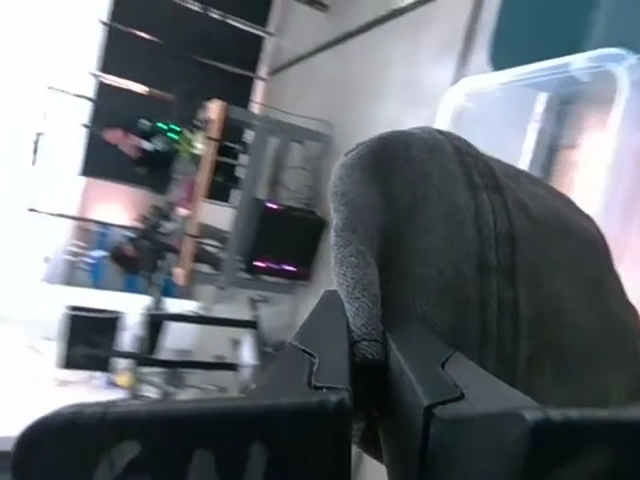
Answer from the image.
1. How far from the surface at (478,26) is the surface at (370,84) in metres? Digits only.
0.91
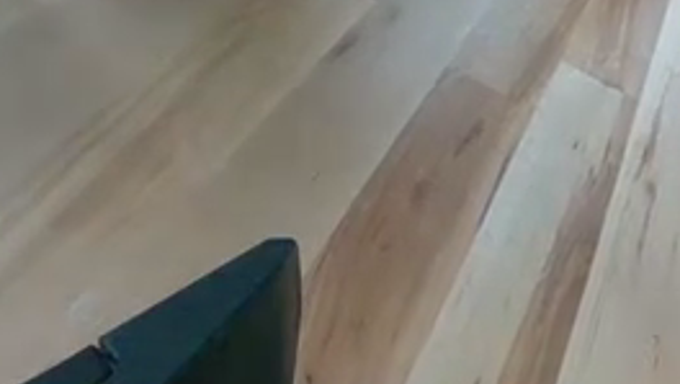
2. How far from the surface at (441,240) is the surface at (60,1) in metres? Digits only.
0.17
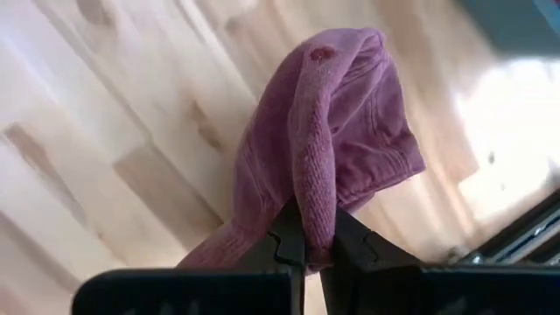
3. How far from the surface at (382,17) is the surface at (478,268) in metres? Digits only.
0.26
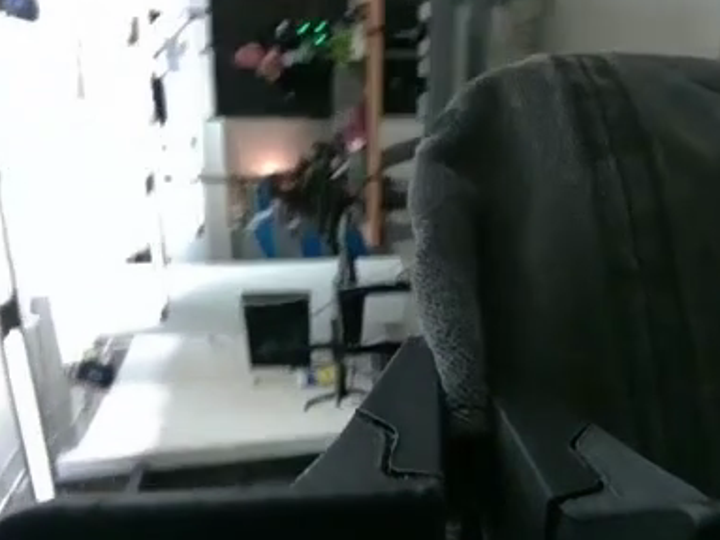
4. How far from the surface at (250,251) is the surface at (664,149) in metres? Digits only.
4.79
